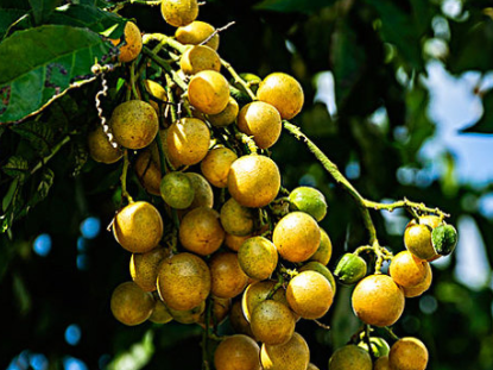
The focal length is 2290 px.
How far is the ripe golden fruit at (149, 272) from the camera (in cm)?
104.7
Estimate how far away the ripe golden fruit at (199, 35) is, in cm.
110.2
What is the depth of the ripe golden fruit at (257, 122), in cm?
104.7
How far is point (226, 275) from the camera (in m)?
1.047
